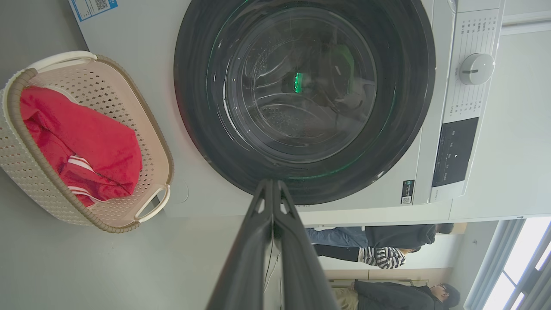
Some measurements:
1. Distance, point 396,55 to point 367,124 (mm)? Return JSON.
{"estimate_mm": 124}
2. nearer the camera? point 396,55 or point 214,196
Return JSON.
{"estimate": "point 396,55"}
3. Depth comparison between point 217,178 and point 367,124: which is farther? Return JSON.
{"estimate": "point 217,178"}
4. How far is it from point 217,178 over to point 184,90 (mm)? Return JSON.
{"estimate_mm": 195}
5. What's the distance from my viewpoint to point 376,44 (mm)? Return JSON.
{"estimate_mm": 344}
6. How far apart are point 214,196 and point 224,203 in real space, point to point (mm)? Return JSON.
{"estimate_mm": 30}
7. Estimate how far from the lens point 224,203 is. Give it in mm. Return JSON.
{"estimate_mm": 494}
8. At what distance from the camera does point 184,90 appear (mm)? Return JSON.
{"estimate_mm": 386}
